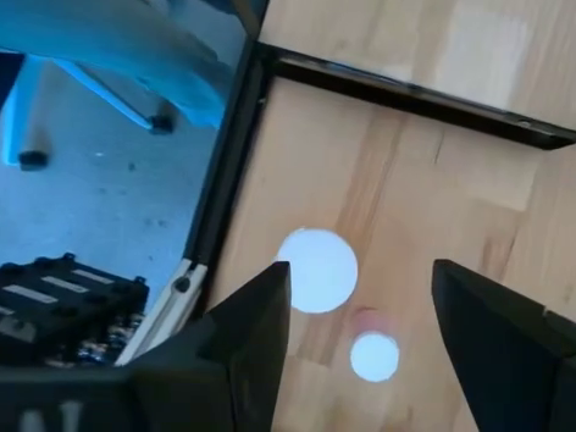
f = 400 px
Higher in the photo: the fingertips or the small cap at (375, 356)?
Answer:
the fingertips
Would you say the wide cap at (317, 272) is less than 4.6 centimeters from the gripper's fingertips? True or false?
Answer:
false
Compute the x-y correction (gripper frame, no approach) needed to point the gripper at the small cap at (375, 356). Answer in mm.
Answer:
right 15 and down 96
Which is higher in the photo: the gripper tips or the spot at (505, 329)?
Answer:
the gripper tips
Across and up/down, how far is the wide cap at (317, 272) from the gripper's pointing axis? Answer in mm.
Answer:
left 16 and down 52
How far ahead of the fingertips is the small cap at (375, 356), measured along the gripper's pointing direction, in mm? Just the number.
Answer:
79
